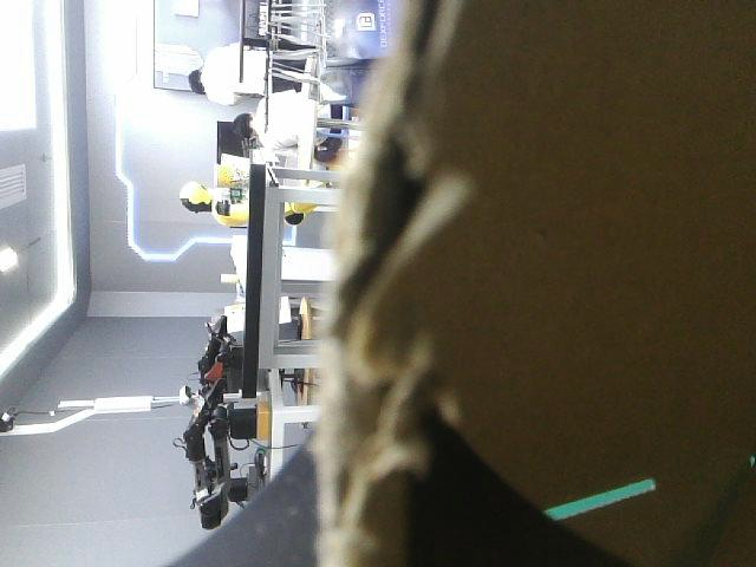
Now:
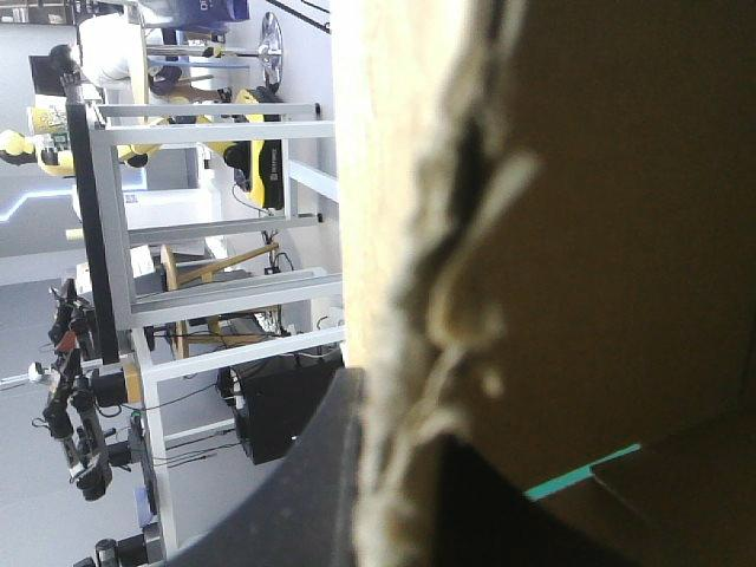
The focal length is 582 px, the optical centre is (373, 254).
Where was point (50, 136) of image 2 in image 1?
[228, 190]
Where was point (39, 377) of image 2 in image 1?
[187, 400]
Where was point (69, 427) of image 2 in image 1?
[202, 452]
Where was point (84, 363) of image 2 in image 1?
[225, 394]
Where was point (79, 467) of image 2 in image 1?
[205, 492]
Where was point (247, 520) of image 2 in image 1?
on the gripper
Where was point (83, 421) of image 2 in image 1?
[215, 448]
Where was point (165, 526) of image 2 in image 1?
out of view
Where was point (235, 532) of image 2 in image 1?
on the gripper
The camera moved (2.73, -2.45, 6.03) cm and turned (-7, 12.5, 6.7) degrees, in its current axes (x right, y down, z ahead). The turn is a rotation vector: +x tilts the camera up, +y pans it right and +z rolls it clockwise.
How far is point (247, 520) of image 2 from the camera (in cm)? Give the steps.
In image 1: it moves with the camera, so can't triangulate
Depth ~ 6.8 cm
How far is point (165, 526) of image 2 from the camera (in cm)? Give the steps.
In image 1: out of view, so can't triangulate
Depth ~ 245.0 cm
